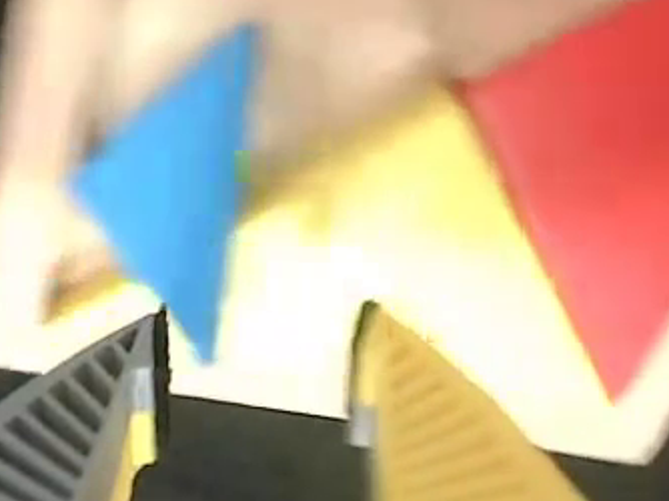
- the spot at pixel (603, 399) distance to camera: 17.0 cm
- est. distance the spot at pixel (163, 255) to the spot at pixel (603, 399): 8.5 cm
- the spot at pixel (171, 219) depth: 12.9 cm
